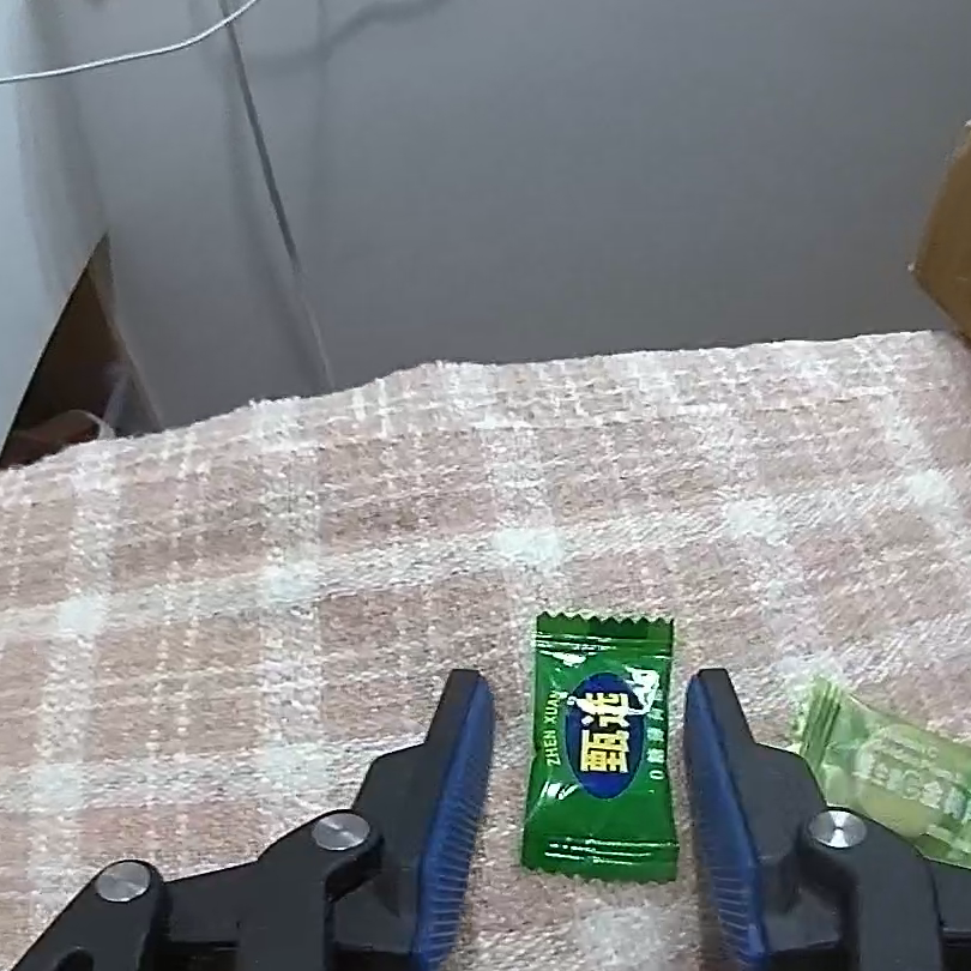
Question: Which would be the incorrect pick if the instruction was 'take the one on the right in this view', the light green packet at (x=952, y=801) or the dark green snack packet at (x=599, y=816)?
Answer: The dark green snack packet

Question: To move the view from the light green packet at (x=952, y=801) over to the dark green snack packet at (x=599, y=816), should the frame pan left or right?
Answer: Left

